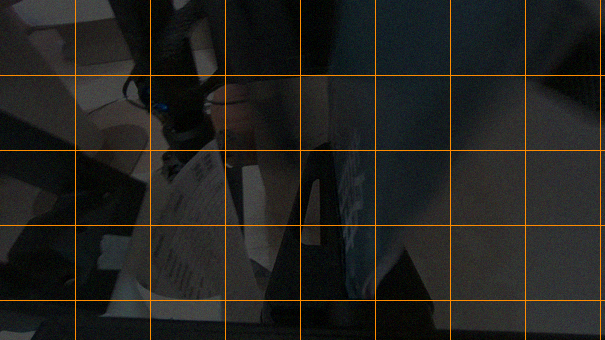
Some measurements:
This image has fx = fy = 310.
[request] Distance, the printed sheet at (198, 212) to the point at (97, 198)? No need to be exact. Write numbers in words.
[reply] four inches
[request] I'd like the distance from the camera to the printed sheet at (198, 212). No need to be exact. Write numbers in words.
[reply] eleven inches
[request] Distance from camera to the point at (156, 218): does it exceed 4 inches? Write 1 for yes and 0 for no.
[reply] 1
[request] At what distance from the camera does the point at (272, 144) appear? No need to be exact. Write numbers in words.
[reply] thirty-two inches
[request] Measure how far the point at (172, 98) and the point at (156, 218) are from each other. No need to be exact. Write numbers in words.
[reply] ten inches
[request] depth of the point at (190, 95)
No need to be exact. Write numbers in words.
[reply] seventeen inches
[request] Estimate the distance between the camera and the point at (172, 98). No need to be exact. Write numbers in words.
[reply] seventeen inches
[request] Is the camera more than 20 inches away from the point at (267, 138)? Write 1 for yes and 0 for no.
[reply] 1
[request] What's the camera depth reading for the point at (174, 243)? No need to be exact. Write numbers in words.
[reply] nine inches
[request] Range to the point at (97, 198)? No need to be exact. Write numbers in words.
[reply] seven inches
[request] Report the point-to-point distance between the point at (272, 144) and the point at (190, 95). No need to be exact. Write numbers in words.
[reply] fifteen inches
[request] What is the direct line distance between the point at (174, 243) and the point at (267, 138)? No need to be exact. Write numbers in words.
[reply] twenty-three inches
